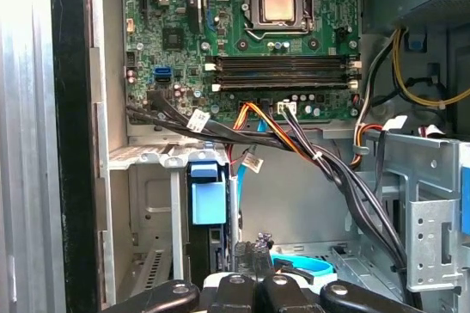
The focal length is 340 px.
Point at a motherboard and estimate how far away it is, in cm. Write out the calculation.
Position in the image: (241, 15)
Opposite edges: (125, 17), (358, 17)
Size in pixels = 358 − 125 = 233 px
Actual size ≈ 24.5 cm
Depth = focal length × actual size ÷ size in pixels = 340 × 24.5 ÷ 233 = 35.8 cm
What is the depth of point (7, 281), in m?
0.36
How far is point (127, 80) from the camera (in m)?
0.34
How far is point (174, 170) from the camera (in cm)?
21.7
